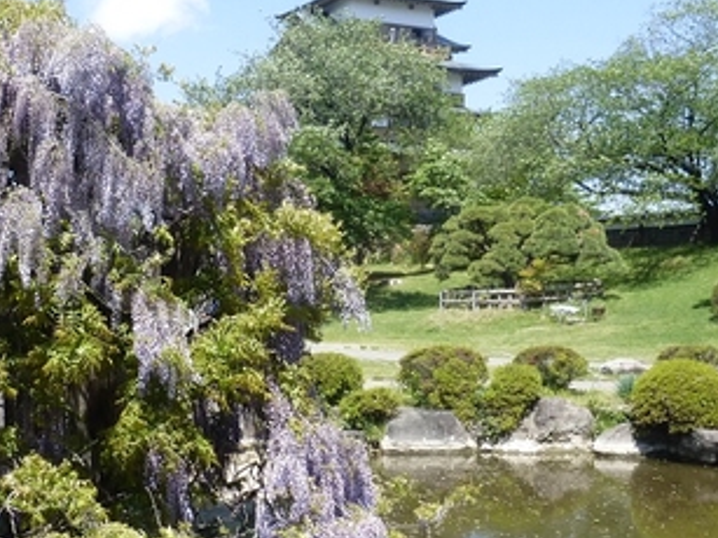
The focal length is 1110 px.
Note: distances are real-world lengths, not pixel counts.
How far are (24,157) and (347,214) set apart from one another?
24.5 m

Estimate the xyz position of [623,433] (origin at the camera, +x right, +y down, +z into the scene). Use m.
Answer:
(4.25, 2.67, 17.96)

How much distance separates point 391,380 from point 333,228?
10590 millimetres

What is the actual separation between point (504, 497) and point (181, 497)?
650cm

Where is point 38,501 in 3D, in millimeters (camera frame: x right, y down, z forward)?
(-2559, 1858, 8671)

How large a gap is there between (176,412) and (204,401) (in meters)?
0.60

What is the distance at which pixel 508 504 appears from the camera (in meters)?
14.3

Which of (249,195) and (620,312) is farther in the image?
(620,312)

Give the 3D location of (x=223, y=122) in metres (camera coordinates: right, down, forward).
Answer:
(-1.25, -1.34, 10.21)

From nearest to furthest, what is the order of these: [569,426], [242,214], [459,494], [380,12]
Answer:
[242,214], [459,494], [569,426], [380,12]

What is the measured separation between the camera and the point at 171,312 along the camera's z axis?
9.08 metres

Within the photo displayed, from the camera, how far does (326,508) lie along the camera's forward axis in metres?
9.63

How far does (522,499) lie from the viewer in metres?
14.7

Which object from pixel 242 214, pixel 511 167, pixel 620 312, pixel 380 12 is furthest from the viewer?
pixel 380 12

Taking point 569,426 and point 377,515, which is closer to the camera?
point 377,515

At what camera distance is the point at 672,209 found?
129ft

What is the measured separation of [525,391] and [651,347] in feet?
26.3

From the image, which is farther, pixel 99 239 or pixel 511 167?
pixel 511 167

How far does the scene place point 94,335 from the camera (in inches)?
353

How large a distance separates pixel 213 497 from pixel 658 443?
9.78 meters

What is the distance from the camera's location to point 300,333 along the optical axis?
10.7m

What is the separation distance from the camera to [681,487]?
50.9 feet

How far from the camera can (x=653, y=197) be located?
3736cm
